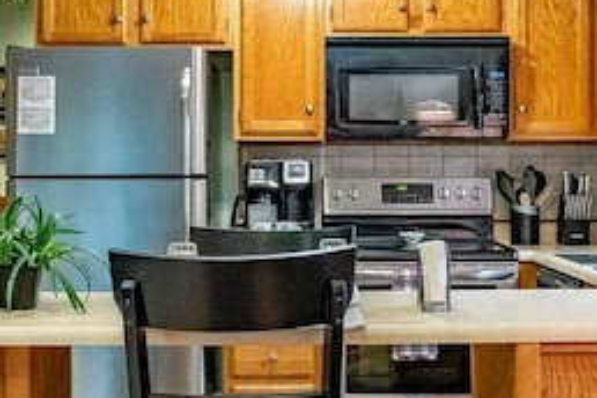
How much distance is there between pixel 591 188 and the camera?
4519 mm

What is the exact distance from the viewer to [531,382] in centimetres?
186

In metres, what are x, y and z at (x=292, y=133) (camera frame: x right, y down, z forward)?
(-0.03, -0.29, 4.19)

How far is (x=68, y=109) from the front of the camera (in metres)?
3.77

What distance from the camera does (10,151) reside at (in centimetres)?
378

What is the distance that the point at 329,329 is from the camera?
170 centimetres

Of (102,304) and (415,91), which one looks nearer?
(102,304)

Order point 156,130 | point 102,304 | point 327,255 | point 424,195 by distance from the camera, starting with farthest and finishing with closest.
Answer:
point 424,195 > point 156,130 > point 102,304 > point 327,255

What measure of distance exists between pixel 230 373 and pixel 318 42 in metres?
1.45

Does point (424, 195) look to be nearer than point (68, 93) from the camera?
No

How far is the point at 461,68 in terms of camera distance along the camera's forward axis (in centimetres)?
415

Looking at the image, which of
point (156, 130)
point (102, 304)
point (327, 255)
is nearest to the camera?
point (327, 255)

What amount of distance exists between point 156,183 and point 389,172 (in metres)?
1.25

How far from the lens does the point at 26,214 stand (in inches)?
151

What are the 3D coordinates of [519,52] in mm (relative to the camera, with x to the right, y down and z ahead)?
(960, -639, 4192)

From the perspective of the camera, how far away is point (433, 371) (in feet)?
12.3

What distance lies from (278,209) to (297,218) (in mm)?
95

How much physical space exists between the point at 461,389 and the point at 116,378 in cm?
134

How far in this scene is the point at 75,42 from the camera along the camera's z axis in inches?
163

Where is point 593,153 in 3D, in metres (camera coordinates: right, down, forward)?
(1.38, -0.21, 4.53)

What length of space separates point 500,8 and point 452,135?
597 mm

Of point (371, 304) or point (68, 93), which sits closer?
point (371, 304)

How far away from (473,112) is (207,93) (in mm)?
1146
